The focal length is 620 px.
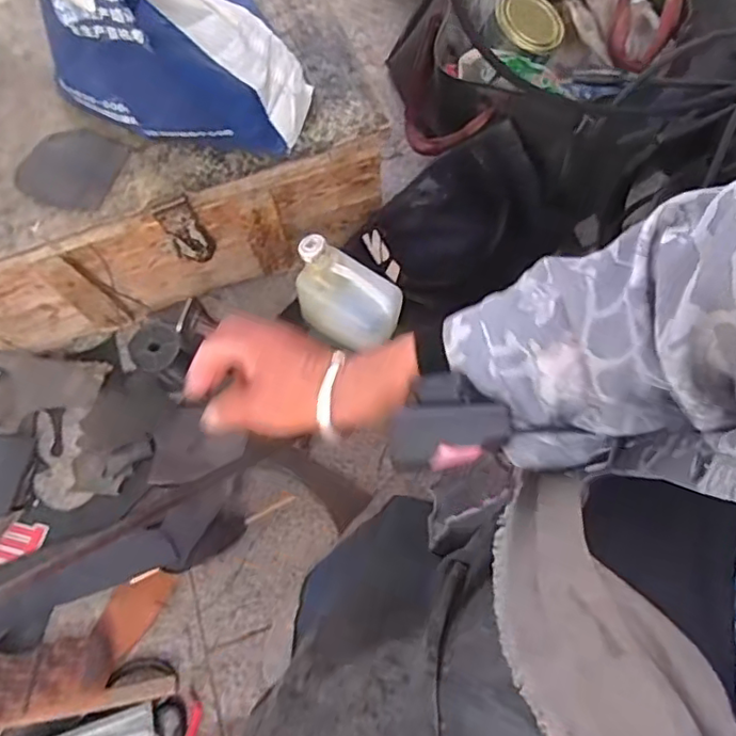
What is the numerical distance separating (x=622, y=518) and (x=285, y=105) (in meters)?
0.465

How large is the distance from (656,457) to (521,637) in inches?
5.03

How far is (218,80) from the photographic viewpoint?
0.515 m

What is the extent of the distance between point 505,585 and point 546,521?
0.040 meters

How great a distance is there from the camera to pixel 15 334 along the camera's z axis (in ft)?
2.356

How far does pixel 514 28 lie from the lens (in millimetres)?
673

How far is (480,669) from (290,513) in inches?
16.88

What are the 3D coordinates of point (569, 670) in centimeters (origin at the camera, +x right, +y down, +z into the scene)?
(9.1, 13.3, 29.7)

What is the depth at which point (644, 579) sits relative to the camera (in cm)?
35.0

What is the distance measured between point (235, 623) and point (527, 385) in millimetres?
480

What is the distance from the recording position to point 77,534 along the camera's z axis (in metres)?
0.709

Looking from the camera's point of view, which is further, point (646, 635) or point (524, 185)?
point (524, 185)

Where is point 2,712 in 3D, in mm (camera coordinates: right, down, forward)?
(-333, 309, 634)

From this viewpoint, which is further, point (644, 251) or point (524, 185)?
point (524, 185)

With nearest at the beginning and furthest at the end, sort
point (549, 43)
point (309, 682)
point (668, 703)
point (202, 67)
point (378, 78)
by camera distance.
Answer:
point (668, 703) → point (309, 682) → point (202, 67) → point (549, 43) → point (378, 78)

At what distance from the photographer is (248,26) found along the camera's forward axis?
528mm

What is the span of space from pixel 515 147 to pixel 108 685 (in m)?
0.700

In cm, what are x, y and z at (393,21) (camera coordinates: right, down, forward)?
(4.0, -54.2, 91.1)

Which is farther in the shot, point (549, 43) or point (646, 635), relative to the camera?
point (549, 43)

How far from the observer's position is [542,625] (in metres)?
0.310

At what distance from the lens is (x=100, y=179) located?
61.4cm

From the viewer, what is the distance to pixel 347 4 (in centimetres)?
92.1

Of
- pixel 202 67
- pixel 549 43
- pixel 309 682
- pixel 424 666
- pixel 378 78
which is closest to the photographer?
pixel 424 666
